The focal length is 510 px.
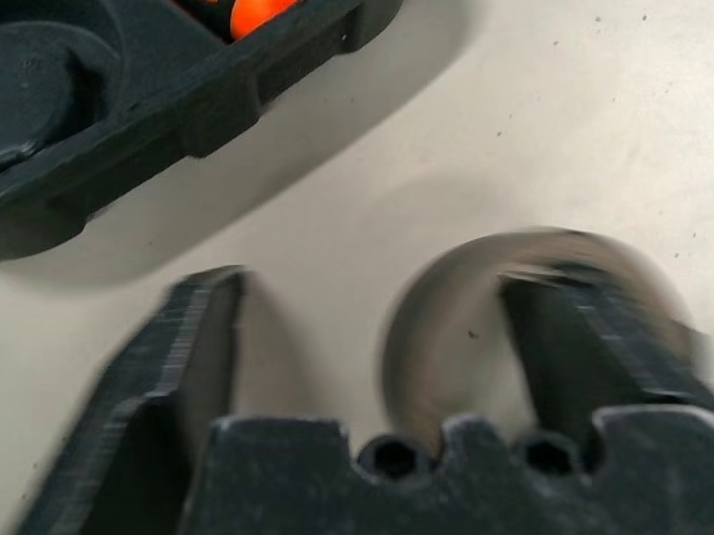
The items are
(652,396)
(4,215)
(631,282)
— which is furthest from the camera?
(631,282)

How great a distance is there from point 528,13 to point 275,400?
113 millimetres

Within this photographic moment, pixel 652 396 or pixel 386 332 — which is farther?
pixel 386 332

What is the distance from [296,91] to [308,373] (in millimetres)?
66

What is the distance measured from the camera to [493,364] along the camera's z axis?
0.10 metres

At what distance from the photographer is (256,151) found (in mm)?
116

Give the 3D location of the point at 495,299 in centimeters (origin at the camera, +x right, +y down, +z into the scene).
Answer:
(2.8, 0.6, 10.6)

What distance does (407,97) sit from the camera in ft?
0.40

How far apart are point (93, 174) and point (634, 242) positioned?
0.11m

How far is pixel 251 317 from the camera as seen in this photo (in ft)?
0.34

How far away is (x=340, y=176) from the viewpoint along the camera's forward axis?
11.4 cm

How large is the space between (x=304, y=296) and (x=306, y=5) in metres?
0.06

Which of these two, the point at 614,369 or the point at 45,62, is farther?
the point at 45,62

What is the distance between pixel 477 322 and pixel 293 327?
0.04 meters

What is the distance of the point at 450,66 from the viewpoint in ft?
0.41

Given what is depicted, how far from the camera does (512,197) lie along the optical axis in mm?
114

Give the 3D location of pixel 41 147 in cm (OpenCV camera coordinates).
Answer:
(-6.0, -2.3, 9.6)

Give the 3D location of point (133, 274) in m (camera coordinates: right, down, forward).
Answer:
(-0.047, 0.001, 0.105)

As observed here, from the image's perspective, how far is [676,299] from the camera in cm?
10.9

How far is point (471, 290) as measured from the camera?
0.10 meters

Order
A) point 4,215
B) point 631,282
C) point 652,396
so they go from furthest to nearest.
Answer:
point 631,282, point 4,215, point 652,396

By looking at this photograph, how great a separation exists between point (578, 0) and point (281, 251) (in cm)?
10.1
